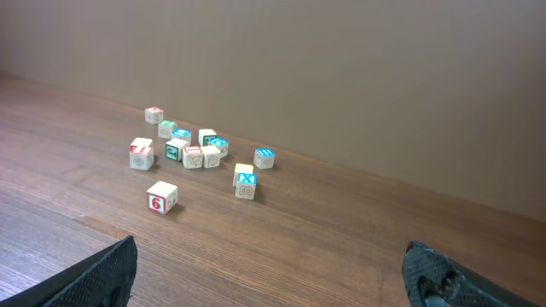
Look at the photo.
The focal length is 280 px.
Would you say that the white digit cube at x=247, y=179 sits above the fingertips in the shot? Yes.
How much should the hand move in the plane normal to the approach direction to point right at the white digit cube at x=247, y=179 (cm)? Left: 3.8 cm, down: 15.1 cm.
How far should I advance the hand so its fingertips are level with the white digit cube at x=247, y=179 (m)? 0.312 m.
